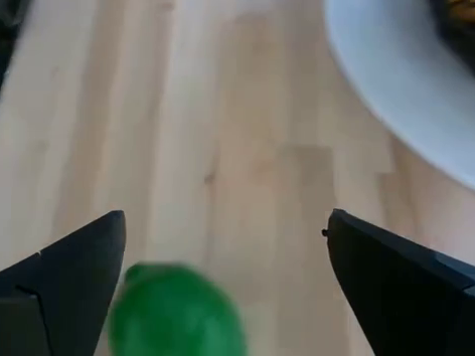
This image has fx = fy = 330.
### What is the remaining forward travel for the fingers to reach the green fruit at (174, 311)?
A. 29.4cm
B. 6.3cm
C. 13.6cm
D. 2.9cm
D

### Would you say the green fruit at (174, 311) is left or right of the gripper?
A. right
B. left
B

### How far is the green fruit at (174, 311) displaced vertically from the end effector's aim, in the end effector frame?
A. down by 6.0cm
B. up by 6.0cm
A

